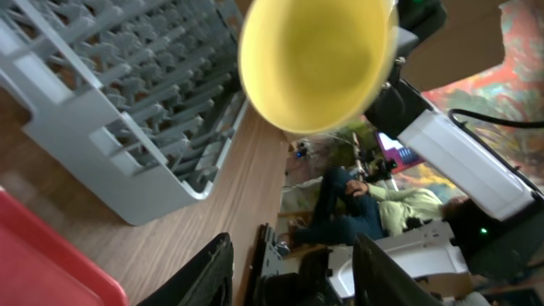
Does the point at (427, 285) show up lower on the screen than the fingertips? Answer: yes
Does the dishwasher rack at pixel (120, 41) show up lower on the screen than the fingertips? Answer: no
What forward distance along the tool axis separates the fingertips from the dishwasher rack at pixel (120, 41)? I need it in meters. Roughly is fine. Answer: 0.36 meters
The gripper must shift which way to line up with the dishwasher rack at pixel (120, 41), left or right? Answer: left
